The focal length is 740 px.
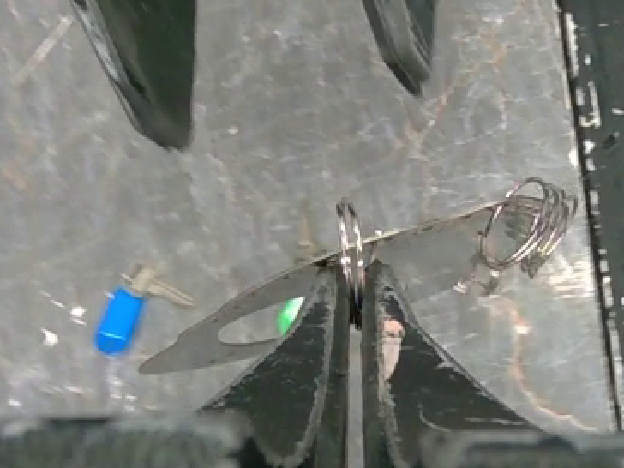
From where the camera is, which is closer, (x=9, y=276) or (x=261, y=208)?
(x=261, y=208)

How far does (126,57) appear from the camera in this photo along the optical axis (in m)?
0.14

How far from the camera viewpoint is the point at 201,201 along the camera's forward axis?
50.5cm

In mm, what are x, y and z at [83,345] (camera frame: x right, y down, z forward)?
(-148, 72, 499)

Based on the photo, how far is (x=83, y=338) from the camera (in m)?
0.50

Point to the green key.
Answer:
(288,318)

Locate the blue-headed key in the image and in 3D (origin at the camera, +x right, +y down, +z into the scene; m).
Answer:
[119, 321], at (-0.122, 0.055, 0.486)

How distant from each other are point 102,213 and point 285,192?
134 millimetres

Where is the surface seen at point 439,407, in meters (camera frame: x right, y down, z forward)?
(0.014, 0.019, 0.082)

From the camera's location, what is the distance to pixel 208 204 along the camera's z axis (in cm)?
50.2

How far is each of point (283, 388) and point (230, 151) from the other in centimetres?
43.0

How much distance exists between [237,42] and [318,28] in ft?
0.20

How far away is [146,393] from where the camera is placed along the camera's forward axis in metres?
0.47

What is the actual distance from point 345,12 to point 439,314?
225 mm

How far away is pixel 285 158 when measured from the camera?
1.624ft

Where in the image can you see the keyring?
(206, 328)

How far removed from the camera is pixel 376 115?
19.07 inches

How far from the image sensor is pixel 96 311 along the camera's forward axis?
1.652ft

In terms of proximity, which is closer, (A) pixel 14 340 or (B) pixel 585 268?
(B) pixel 585 268

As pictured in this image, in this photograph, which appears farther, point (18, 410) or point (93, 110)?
point (93, 110)
